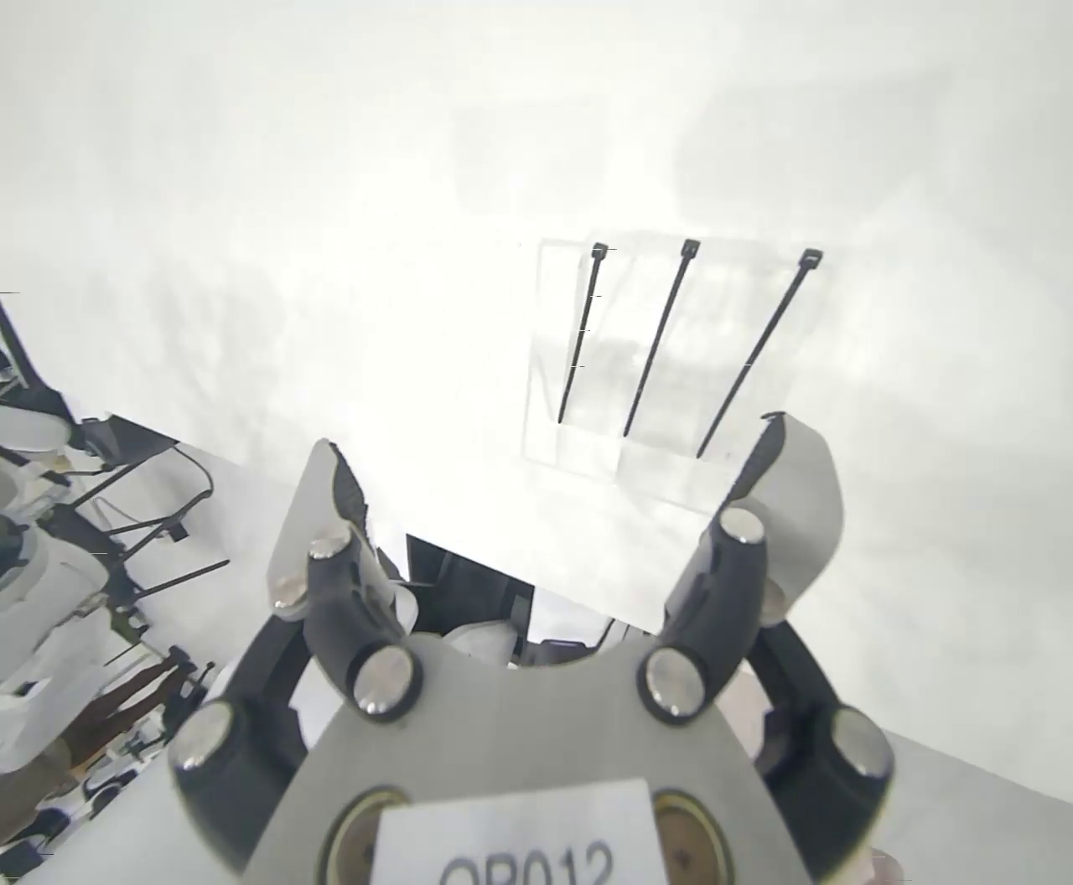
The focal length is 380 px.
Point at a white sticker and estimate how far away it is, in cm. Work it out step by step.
Position in the image: (593, 834)
Edge pixels: (378, 831), (655, 831)
Apparent size = 655 - 378 = 277 px
True size ≈ 3.3 cm
Distance = focal length × true size / apparent size = 380 × 3.3 / 277 = 4.5 cm
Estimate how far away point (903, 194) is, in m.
0.13
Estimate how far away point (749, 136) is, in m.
0.14
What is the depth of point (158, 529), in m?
2.03
